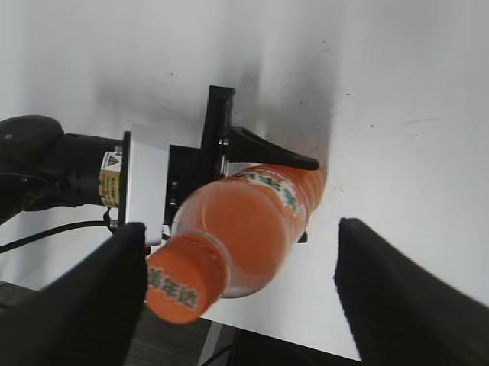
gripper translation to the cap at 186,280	0.020 meters to the left / 0.018 meters down / 0.006 meters forward
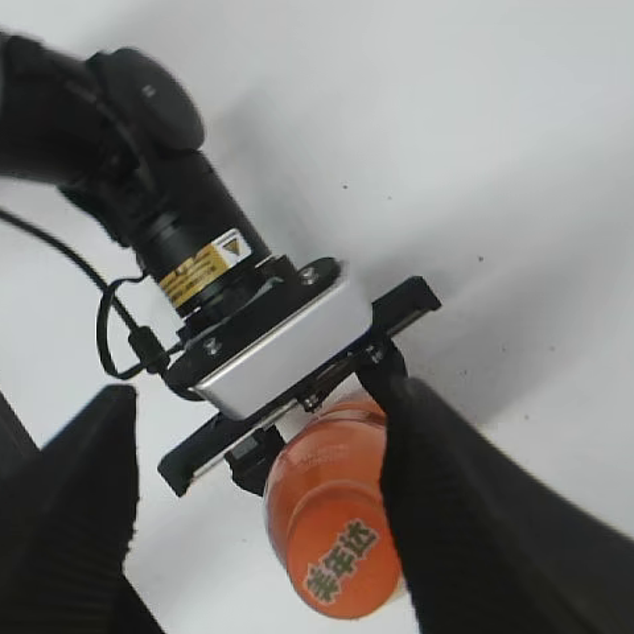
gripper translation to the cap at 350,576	0.022 meters to the right / 0.056 meters down / 0.016 meters forward
